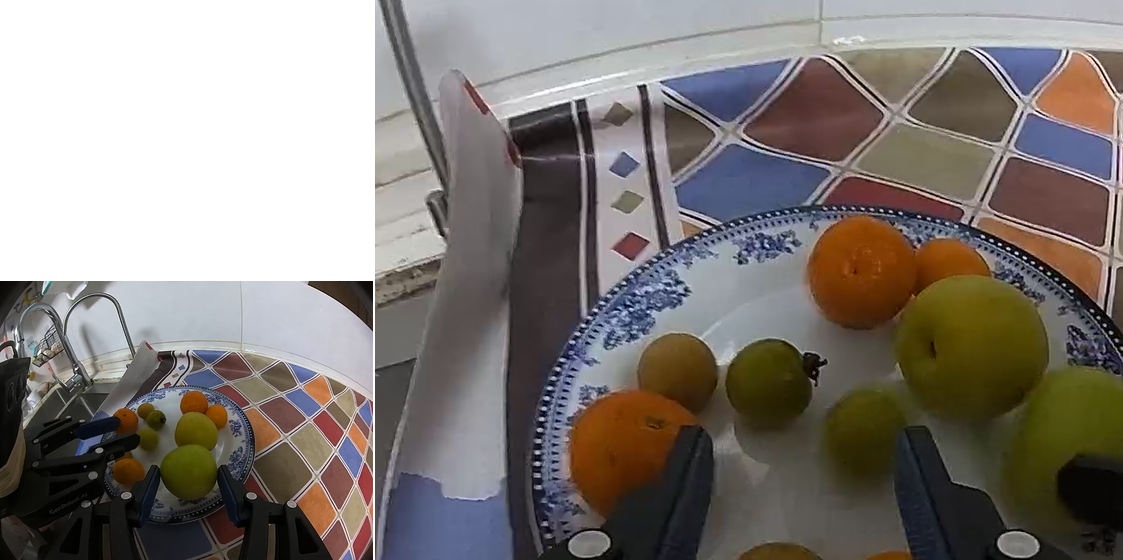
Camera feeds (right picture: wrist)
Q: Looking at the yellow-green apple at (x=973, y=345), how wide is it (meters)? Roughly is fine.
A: Something like 0.05 meters.
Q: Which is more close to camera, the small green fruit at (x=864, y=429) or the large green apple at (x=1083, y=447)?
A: the large green apple
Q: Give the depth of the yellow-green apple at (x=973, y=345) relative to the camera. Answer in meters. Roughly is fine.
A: That's 0.16 meters.
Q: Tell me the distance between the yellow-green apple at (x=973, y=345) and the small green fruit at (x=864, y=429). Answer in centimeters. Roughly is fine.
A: I'd say 4 centimeters.
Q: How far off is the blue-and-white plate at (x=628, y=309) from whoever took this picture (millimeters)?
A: Depth: 213 millimeters.
